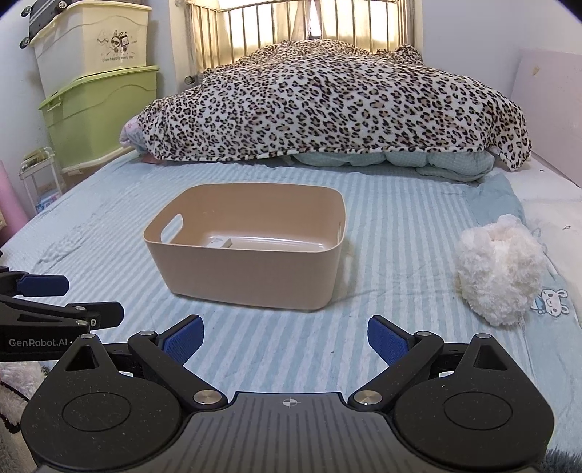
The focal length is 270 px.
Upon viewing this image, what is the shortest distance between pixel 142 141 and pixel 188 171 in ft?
1.09

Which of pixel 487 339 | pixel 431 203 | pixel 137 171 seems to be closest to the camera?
pixel 487 339

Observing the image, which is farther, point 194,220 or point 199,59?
point 199,59

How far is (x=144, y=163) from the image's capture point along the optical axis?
102.5 centimetres

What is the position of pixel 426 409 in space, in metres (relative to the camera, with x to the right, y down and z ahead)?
(0.032, 0.035, 0.050)

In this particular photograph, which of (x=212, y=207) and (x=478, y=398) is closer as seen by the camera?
(x=478, y=398)

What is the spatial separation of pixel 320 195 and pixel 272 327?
0.796 feet

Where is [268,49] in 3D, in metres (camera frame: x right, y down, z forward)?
(-0.129, -1.286, 1.335)

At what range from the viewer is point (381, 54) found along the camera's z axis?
1.15 metres

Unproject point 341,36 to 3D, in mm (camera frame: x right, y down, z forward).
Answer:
(374, -1572, 1460)

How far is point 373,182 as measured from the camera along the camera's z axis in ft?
2.44

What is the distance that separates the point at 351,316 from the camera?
1.223 ft

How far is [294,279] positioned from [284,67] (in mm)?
782

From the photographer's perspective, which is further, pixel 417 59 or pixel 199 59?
pixel 199 59

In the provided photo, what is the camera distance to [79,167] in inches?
39.96

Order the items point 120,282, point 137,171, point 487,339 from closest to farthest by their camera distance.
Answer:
point 487,339, point 120,282, point 137,171

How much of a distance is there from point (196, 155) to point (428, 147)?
0.78m

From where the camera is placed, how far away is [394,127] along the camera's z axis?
683 millimetres

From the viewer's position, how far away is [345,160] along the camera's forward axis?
32.44 inches

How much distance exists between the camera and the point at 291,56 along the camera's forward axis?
3.867 feet

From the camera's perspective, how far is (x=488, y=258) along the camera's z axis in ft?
1.02

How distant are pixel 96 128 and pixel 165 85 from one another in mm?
610

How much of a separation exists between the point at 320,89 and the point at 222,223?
1.667 ft
